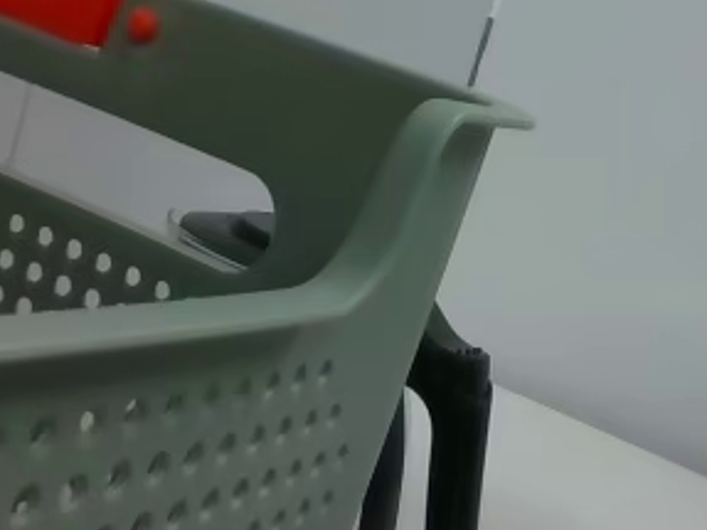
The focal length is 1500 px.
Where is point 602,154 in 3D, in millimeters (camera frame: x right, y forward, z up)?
(145, 871, 65)

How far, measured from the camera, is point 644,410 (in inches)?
34.17

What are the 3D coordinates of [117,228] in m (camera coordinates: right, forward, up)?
(-0.062, 0.397, 0.010)

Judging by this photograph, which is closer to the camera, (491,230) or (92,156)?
(92,156)

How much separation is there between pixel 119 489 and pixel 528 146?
685 mm

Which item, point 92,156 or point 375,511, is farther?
point 92,156

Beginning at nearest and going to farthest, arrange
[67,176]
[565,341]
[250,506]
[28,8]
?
[250,506]
[28,8]
[67,176]
[565,341]

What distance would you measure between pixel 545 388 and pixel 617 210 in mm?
115

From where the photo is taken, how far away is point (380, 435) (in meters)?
0.319

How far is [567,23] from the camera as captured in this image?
87.6 cm

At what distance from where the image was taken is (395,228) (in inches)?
10.47

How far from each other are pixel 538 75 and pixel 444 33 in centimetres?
6.1

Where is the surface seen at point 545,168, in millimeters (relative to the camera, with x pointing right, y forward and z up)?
(114, 887, 57)

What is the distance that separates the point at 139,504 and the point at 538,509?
0.483m

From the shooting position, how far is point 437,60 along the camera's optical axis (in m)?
0.889

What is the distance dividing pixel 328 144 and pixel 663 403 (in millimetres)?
544

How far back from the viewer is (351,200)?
1.175ft

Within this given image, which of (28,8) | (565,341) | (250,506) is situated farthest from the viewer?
(565,341)

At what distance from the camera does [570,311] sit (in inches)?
34.84

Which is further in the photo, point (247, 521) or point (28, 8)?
point (28, 8)

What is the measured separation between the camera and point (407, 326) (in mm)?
309

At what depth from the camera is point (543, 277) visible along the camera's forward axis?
892 mm

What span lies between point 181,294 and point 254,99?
0.178ft
